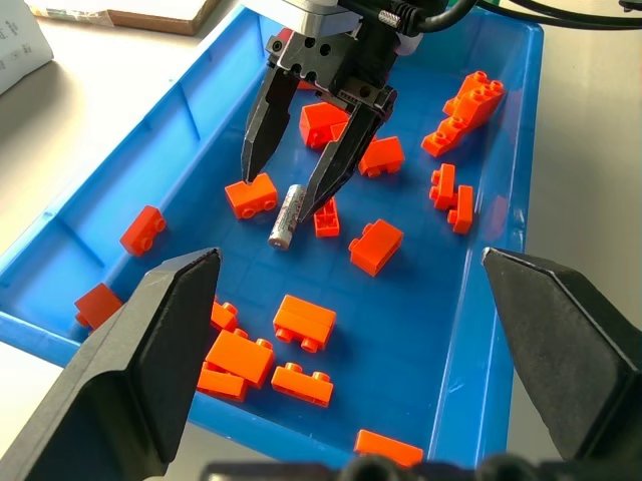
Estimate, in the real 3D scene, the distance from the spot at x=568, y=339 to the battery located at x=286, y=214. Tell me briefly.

Approximately 19.4 centimeters.

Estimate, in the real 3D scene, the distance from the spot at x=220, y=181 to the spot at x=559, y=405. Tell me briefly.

Approximately 24.9 centimeters.

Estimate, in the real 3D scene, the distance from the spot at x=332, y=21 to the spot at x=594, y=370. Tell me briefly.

Approximately 16.1 centimeters.

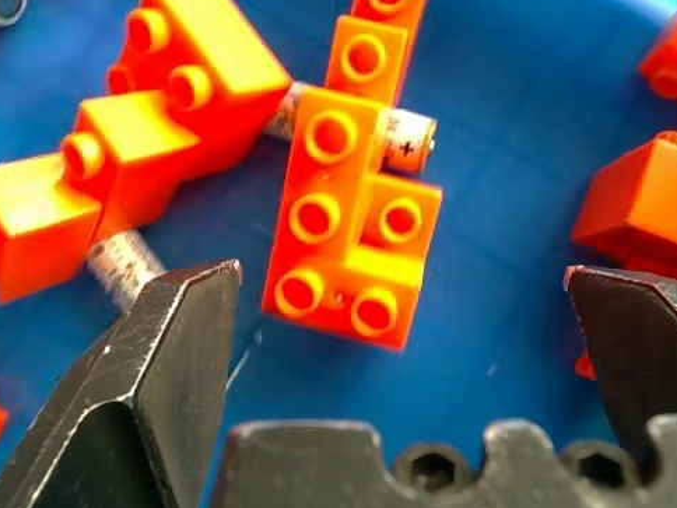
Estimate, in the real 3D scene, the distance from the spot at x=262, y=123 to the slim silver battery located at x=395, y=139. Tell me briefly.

Approximately 3.1 centimeters.

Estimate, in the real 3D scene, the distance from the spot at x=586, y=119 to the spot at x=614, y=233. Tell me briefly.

Approximately 3.9 centimeters.

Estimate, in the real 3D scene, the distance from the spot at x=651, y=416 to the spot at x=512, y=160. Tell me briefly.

Approximately 8.1 centimeters.

